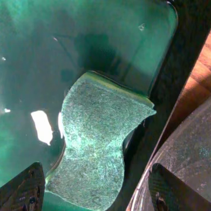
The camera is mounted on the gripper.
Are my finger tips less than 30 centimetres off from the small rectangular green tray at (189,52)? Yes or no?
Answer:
yes
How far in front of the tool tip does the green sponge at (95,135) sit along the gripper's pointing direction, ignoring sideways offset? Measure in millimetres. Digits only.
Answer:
62
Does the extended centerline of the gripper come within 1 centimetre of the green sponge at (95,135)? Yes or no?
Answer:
no
